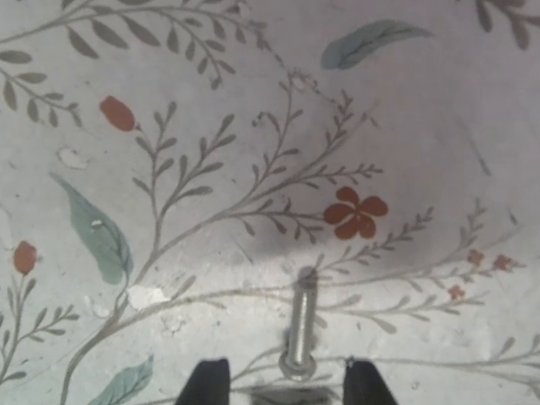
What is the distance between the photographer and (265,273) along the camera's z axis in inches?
4.94

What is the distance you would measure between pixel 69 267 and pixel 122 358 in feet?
0.097

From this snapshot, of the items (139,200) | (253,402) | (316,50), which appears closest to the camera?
(316,50)

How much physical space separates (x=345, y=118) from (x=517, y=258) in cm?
5.4

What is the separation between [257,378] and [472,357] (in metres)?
0.059

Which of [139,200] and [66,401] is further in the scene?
[66,401]

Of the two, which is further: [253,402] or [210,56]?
[253,402]

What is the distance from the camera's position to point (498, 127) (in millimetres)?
103

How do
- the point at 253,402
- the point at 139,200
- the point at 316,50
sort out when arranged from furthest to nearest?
the point at 253,402 → the point at 139,200 → the point at 316,50

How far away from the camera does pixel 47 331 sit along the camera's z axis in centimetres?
14.2

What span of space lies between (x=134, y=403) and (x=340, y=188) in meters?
0.089

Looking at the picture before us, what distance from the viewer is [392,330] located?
127 millimetres

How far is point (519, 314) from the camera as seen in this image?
120 millimetres

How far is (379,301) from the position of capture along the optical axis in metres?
0.124

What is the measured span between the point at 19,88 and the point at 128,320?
0.215ft

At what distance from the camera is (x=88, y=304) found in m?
0.137

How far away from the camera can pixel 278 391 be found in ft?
0.458

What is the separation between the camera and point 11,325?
0.143 metres

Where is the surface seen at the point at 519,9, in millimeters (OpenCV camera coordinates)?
(54, -39, 93)

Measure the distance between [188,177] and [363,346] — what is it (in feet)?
0.208

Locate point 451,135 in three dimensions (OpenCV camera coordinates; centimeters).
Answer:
(4.3, -1.5, 10.5)

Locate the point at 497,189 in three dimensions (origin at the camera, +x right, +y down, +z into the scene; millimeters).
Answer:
(54, -3, 109)

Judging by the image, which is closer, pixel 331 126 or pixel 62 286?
pixel 331 126
